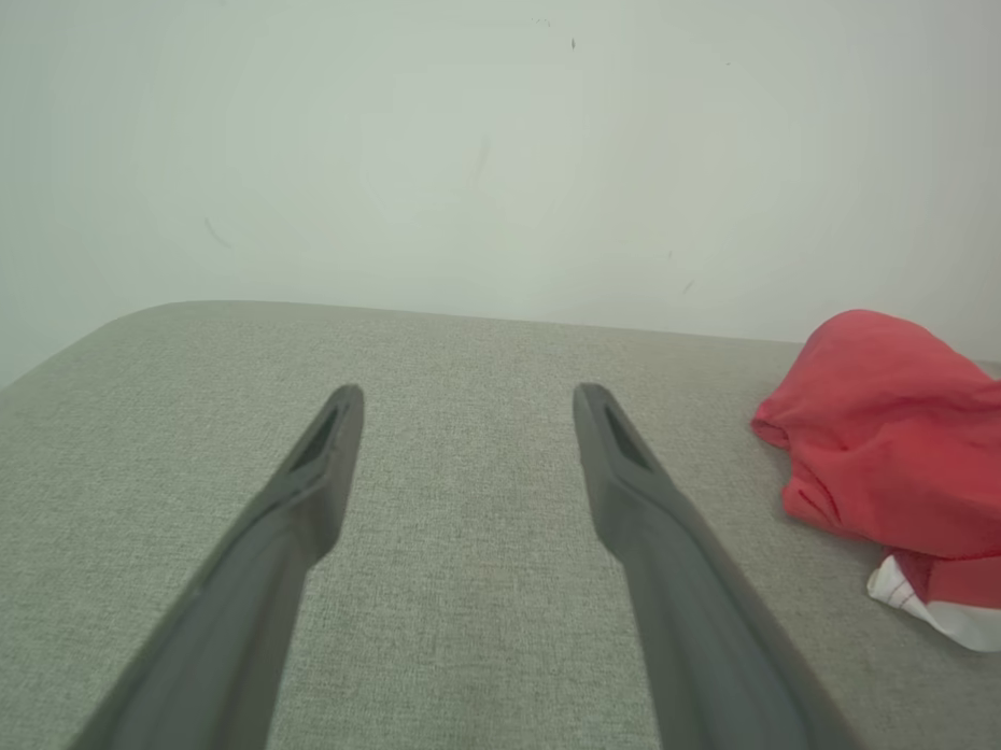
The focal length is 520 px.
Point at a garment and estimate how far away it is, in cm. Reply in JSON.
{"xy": [966, 468], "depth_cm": 21.3}
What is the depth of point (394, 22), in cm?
52.9
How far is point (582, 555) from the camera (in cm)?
24.3
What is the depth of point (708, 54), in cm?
53.5
